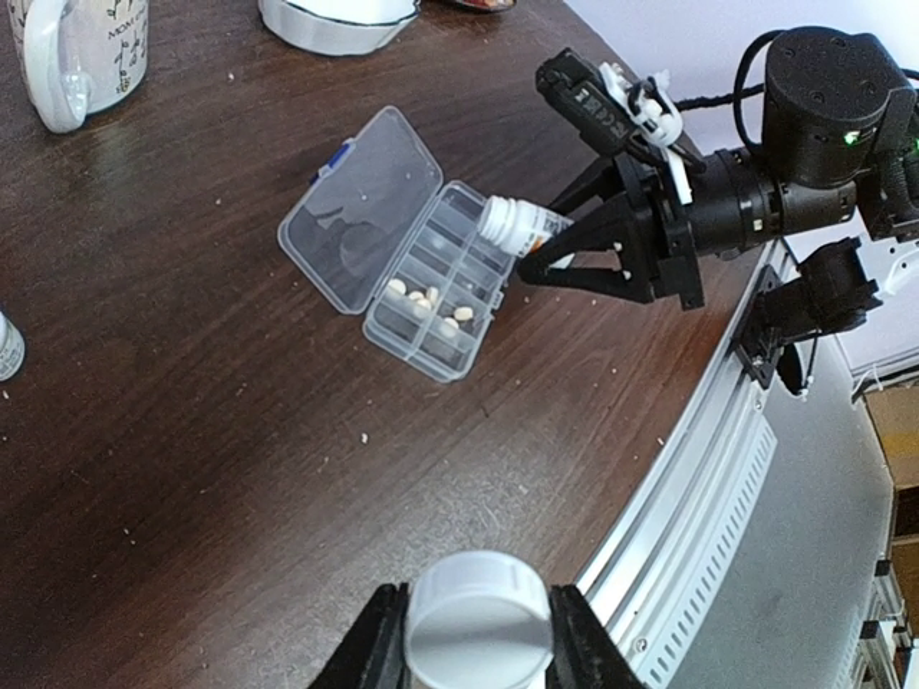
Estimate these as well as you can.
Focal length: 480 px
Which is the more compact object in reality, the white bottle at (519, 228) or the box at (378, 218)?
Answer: the white bottle
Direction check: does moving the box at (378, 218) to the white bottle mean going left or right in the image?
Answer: right
